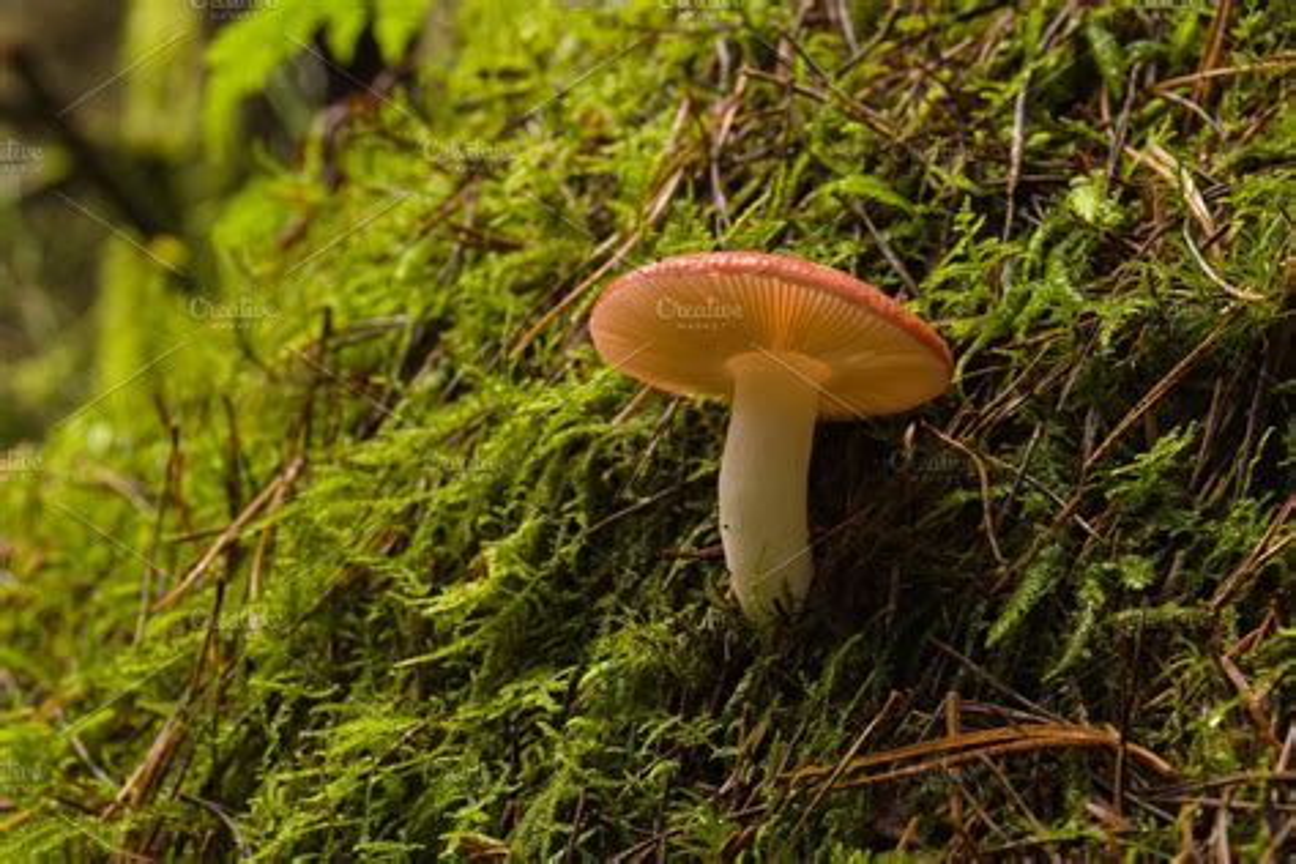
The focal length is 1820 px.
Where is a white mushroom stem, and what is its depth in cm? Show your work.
Pixel: (766, 485)
Edge pixels: (766, 622), (769, 356)
Size in the image = sqrt((769 - 766)^2 + (622 - 356)^2) = 266 px
True size ≈ 4.5 cm
Depth = focal length * true size / size in the image = 1820 * 4.5 / 266 = 30.8 cm
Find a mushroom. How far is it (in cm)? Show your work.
Pixel: (769, 384)
Edge pixels: (728, 252), (799, 608)
Size in the image = sqrt((799 - 728)^2 + (608 - 252)^2) = 363 px
True size ≈ 6.1 cm
Depth = focal length * true size / size in the image = 1820 * 6.1 / 363 = 30.6 cm
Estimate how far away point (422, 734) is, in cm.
32.4
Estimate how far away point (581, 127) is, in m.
0.409
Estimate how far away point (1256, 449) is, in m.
0.293
